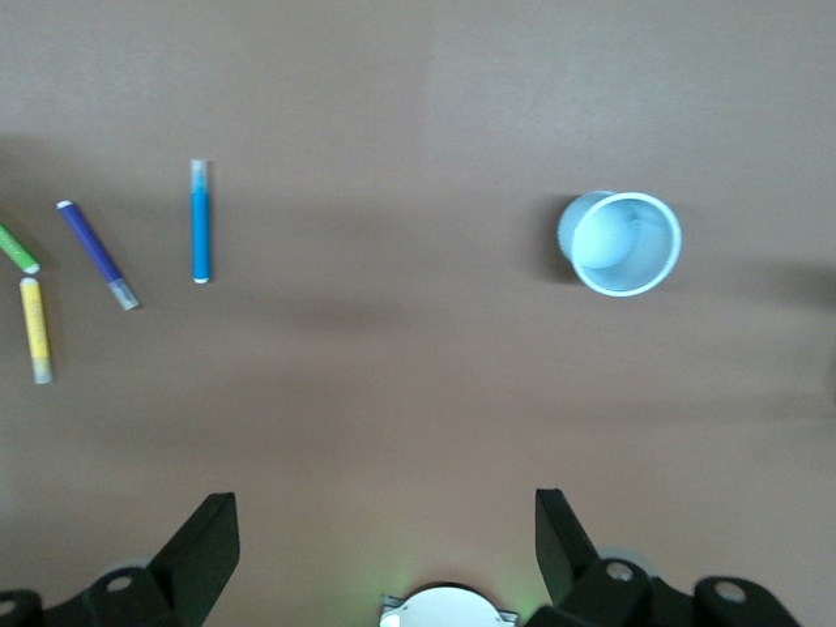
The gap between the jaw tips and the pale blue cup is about 435 millimeters.
